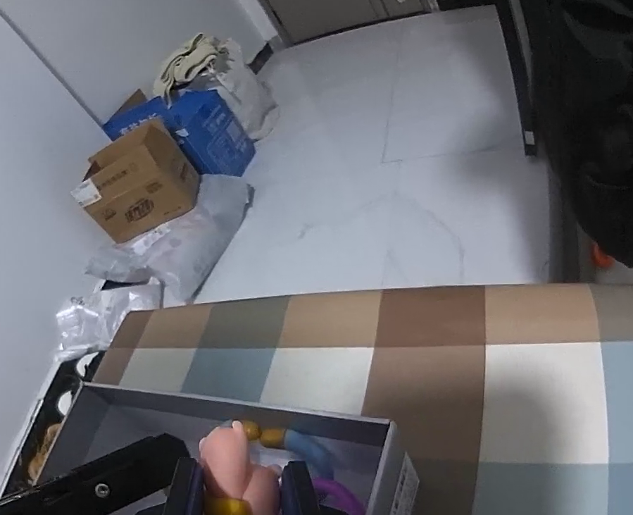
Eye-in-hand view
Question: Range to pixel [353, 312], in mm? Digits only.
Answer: 261

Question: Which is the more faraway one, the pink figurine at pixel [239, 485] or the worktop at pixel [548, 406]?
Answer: worktop

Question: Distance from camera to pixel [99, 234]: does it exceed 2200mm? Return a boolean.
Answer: false

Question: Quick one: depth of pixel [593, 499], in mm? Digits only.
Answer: 136

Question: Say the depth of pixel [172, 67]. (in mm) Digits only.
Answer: 1263

